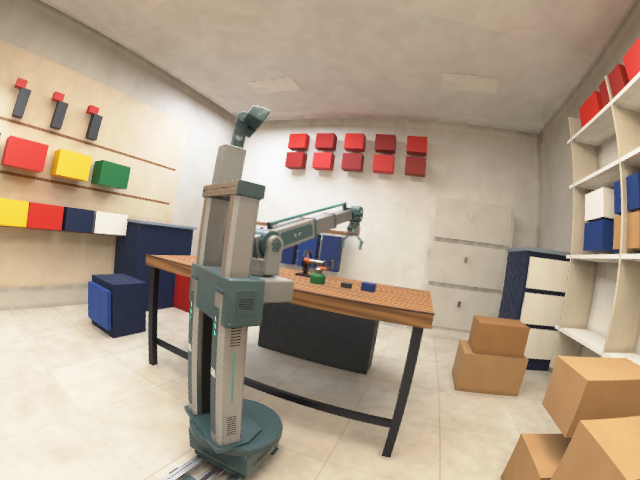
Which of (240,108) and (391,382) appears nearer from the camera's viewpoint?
(391,382)

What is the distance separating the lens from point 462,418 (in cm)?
167.8

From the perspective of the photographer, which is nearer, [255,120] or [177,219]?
[255,120]

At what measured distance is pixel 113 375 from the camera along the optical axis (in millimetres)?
1572

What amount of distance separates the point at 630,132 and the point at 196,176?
526.0cm

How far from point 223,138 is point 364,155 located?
8.069 ft

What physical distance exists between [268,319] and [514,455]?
2.326 m

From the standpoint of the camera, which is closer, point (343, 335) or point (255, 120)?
point (255, 120)

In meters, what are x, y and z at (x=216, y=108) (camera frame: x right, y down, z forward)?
(-1.758, -2.234, 4.522)

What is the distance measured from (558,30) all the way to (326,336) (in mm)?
3513

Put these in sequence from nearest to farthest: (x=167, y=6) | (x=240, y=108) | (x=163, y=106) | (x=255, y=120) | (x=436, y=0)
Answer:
(x=255, y=120) → (x=436, y=0) → (x=167, y=6) → (x=163, y=106) → (x=240, y=108)

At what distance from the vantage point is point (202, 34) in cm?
256.4

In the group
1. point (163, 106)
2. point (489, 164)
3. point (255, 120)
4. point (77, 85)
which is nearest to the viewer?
point (255, 120)

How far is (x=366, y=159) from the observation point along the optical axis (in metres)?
4.508

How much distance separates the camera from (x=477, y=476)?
1.053 metres

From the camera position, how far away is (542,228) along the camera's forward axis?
3.396m

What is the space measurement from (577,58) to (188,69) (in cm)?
462.3

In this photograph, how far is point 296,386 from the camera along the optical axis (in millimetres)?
2065

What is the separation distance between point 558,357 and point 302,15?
3212 millimetres

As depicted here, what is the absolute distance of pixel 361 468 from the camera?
1188mm

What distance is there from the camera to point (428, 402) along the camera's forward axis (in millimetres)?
1939

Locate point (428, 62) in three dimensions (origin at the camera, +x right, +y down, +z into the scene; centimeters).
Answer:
(118.4, -193.7, 270.8)

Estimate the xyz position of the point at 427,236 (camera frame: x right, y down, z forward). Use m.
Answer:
(1.561, -0.051, 4.141)
